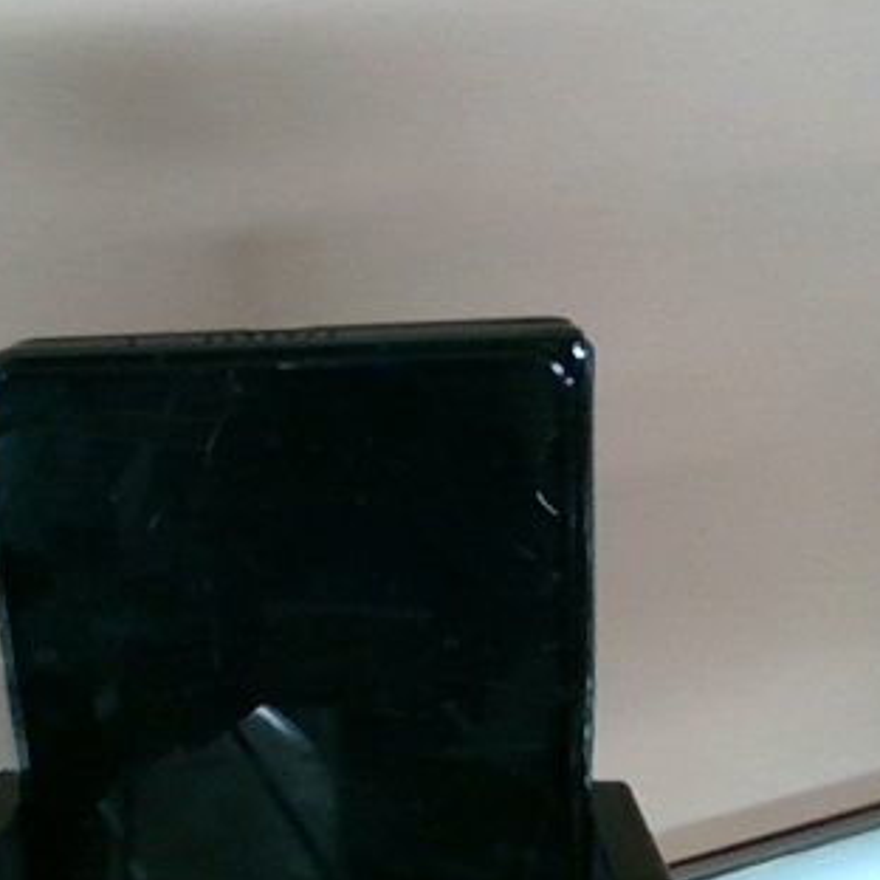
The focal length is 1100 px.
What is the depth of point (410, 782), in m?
0.132
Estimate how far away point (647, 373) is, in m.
0.320
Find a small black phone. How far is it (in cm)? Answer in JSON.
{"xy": [294, 554], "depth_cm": 12.6}
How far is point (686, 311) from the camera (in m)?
0.315
